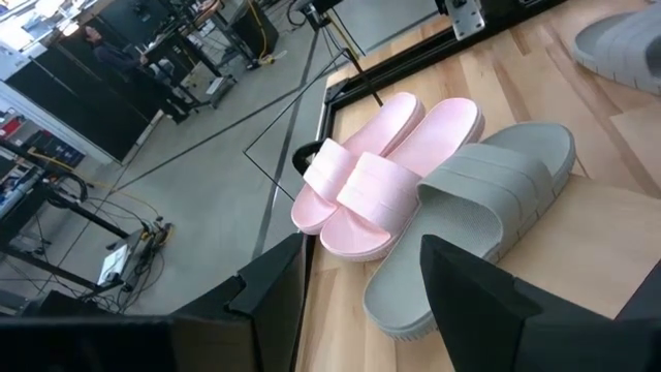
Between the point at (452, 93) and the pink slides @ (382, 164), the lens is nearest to the pink slides @ (382, 164).
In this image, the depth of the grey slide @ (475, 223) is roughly 35.0 cm.
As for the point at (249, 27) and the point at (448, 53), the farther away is the point at (249, 27).
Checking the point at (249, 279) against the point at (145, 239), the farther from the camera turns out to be the point at (145, 239).
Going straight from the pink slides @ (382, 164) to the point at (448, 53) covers 37.9 cm.
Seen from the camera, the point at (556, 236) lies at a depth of 29.9 cm.
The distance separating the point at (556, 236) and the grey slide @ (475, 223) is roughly 7.3 cm.
